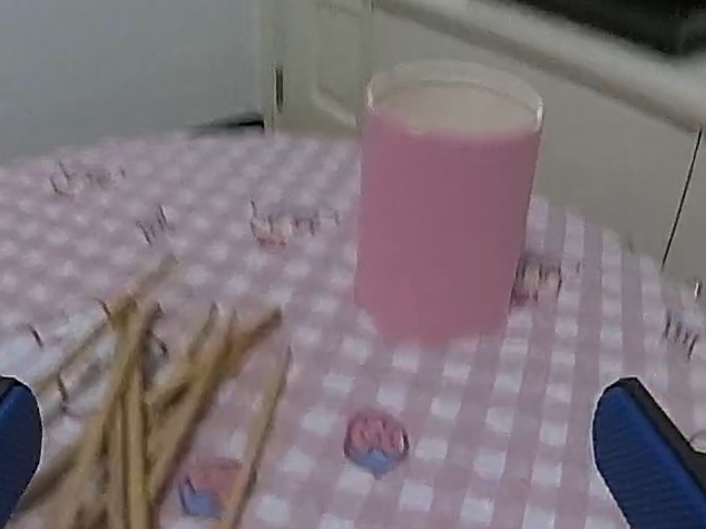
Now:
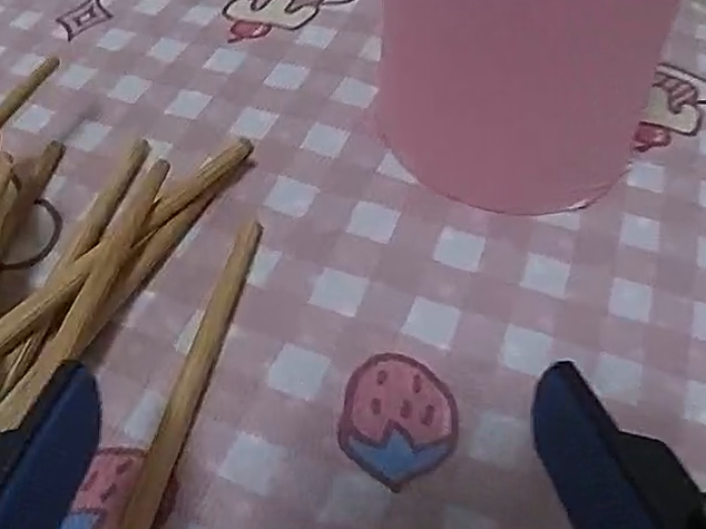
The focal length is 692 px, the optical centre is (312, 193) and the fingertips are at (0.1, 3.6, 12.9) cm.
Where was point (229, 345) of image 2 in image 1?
[280, 408]
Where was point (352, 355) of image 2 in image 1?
[348, 412]
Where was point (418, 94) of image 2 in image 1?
[380, 280]
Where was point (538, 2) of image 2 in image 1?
[443, 224]
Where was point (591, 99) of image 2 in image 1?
[477, 281]
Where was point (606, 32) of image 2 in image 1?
[481, 236]
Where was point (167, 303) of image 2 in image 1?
[243, 389]
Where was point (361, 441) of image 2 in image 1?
[356, 452]
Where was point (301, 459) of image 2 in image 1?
[324, 461]
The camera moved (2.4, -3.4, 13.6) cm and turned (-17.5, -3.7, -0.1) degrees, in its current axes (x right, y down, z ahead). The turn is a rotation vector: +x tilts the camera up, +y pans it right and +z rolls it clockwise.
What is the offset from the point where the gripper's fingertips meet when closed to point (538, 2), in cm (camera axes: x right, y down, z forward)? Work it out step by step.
In image 1: (443, 224)
Lens distortion: too large to triangulate
Depth by eye ≈ 13.7 cm
Right of the camera ≈ 4.8 cm
Down from the camera ≈ -4.0 cm
Offset = (right, down, depth) - fingertips = (4.8, -4.0, 13.7) - (0.1, 3.6, 12.9) = (4.7, -7.6, 0.8) cm
Between the fingers? no
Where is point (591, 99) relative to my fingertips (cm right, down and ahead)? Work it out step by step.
In image 1: (477, 281)
Lens distortion: too large to triangulate
Depth by eye ≈ 15.7 cm
Right of the camera ≈ 6.8 cm
Down from the camera ≈ -2.3 cm
Offset = (right, down, depth) - fingertips = (6.8, -2.3, 15.7) - (0.1, 3.6, 12.9) = (6.7, -5.9, 2.8) cm
Between the fingers? no
